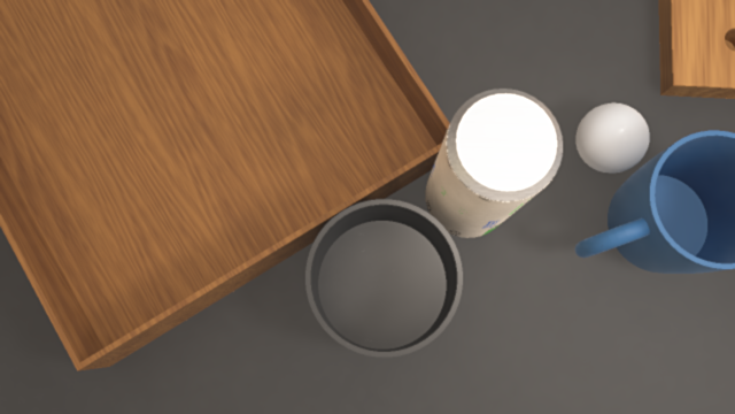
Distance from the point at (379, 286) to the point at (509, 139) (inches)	6.1
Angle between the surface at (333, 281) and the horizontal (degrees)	0
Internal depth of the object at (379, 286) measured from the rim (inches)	2.3
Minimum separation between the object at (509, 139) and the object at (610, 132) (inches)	1.8
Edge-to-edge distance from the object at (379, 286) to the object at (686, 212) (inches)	2.7
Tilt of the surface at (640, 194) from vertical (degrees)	1
